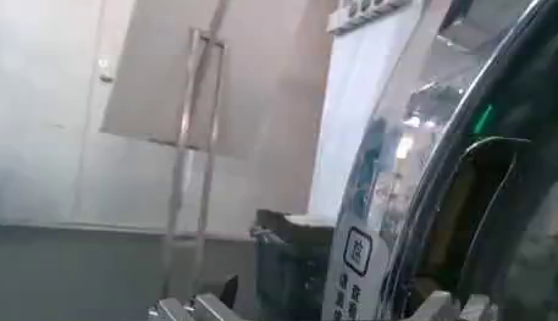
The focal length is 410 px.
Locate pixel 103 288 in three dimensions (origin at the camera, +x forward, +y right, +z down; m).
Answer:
(1.854, -0.809, 0.591)

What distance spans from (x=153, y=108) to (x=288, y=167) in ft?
7.748

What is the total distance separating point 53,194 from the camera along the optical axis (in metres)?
3.095

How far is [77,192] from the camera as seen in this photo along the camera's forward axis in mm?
3164

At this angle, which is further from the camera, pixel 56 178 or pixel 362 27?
pixel 56 178

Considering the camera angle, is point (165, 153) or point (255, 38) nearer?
point (255, 38)

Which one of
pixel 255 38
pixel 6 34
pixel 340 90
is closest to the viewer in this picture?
pixel 255 38

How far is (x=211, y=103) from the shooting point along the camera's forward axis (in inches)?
57.84

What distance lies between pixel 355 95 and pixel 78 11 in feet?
7.656

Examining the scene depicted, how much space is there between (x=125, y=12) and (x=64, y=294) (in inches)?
90.13

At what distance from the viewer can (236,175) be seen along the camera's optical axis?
136.68 inches

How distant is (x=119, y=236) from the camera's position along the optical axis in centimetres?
309.8

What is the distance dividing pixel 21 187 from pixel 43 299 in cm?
171.4

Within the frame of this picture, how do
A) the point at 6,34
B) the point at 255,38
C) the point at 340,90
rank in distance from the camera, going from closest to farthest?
1. the point at 255,38
2. the point at 340,90
3. the point at 6,34

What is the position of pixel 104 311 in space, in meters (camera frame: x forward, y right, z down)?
(1.568, -0.683, 0.592)

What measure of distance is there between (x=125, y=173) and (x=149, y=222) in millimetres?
450

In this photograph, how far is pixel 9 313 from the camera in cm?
145.1

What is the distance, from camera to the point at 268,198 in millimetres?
3596

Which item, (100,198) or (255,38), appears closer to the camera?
(255,38)

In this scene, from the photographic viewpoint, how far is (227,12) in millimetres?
1408

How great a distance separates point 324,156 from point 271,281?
2.351 feet

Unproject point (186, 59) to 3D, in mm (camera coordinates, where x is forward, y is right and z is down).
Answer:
(1370, -304, -330)

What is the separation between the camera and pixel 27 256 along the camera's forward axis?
2.201 m
